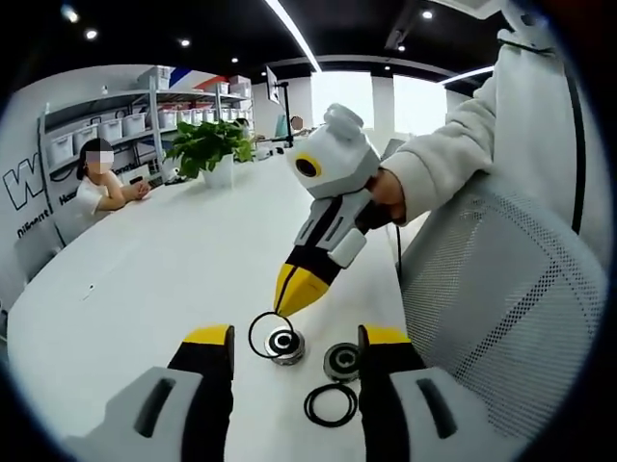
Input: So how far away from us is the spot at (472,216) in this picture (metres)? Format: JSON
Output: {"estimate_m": 0.20}
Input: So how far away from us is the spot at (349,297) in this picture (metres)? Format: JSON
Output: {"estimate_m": 0.26}
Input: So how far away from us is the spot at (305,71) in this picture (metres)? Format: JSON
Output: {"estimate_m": 4.30}
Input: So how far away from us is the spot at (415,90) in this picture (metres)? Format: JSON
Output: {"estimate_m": 3.94}
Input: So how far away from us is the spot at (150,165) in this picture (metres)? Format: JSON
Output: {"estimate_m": 2.12}
